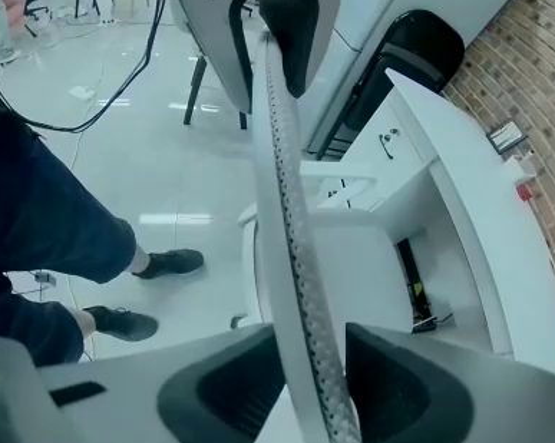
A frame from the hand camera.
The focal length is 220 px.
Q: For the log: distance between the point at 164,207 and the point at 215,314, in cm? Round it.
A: 51 centimetres
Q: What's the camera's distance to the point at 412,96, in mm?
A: 505 millimetres
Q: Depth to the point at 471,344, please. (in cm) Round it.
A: 39 centimetres
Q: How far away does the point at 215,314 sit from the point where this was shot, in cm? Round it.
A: 79 centimetres
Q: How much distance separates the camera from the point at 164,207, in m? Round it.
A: 0.93 metres
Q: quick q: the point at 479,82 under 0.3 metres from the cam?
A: no
